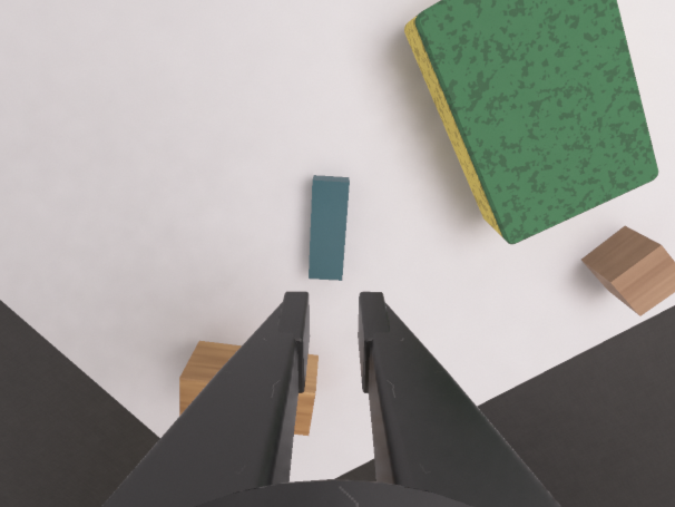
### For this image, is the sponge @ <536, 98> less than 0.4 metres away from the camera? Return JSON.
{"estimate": true}

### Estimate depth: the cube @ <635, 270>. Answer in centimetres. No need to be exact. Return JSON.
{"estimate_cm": 20}

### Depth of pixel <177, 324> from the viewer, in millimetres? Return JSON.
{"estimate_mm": 245}

